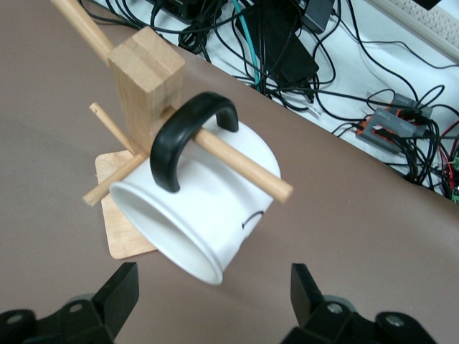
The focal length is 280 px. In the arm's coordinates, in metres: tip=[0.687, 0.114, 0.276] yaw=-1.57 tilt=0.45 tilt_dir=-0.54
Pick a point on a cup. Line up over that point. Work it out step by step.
Cup: at (209, 216)
Where the gripper would land: (208, 277)
Gap right in the picture ~ -0.006 m
Gap up in the picture ~ 0.036 m
Picture right, in the arm's axes = (cos(yaw), sin(yaw)) = (cos(-1.57), sin(-1.57)) = (0.001, -1.000)
Picture up, in the arm's axes = (-sin(yaw), cos(yaw)) = (1.000, 0.001)
Move = gap right * picture right + gap up * picture up = -0.006 * (0.001, -1.000) + 0.036 * (1.000, 0.001) = (0.036, 0.006) m
New position = tip + move = (0.687, 0.114) + (0.036, 0.006) = (0.723, 0.120) m
Distance to move = sqrt(0.036**2 + 0.006**2) = 0.036 m
Lined up before the move (within 0.02 m)? 0.036 >= 0.02, so no
